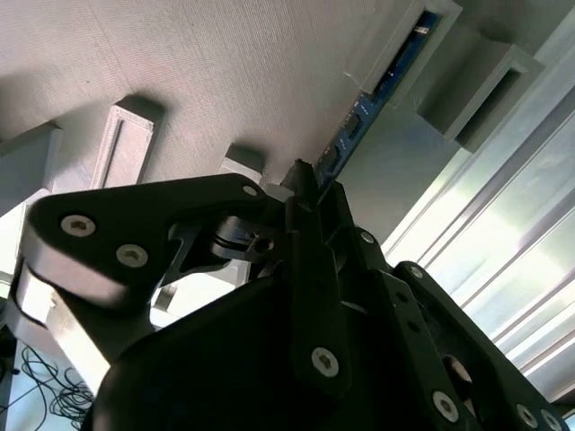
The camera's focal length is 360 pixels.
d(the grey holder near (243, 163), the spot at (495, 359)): 10.9 cm
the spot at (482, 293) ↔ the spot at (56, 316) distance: 21.1 cm
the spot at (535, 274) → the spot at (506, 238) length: 3.4 cm
